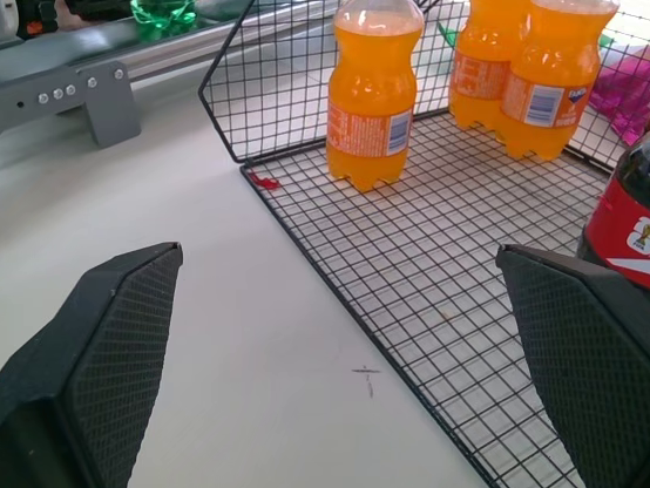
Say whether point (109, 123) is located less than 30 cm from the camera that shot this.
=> No
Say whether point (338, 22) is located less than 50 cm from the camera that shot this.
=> Yes
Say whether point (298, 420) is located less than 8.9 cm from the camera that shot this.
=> No
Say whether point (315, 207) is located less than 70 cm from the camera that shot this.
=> Yes
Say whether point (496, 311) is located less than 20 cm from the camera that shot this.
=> No
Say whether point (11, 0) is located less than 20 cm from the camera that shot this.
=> No
